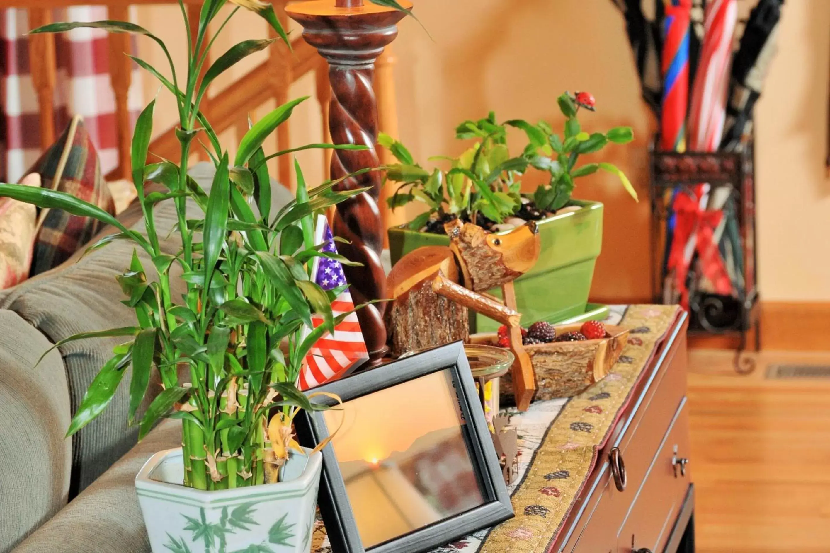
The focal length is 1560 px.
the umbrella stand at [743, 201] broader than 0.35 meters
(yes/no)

no

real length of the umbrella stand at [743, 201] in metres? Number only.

0.53

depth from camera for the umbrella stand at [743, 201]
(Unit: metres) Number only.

3.65

